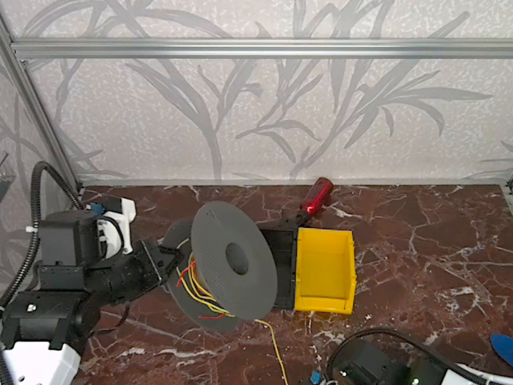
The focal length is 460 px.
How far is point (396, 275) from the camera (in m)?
1.056
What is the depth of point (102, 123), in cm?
113.5
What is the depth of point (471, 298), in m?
1.019
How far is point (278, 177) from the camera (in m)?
1.275
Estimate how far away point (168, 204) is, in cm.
119.8
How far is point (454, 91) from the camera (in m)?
1.077
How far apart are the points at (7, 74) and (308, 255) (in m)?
0.756
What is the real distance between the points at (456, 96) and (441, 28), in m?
0.185
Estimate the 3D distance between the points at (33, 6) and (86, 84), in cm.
18.3
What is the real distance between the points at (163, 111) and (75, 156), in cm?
28.4
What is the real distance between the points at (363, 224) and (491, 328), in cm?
36.8
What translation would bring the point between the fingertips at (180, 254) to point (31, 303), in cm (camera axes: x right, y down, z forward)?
-10.8, 3.5, -23.8
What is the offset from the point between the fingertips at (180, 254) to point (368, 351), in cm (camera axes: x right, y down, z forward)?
28.1, 13.3, -6.8
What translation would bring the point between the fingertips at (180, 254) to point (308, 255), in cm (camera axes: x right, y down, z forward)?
22.5, 2.6, 34.9
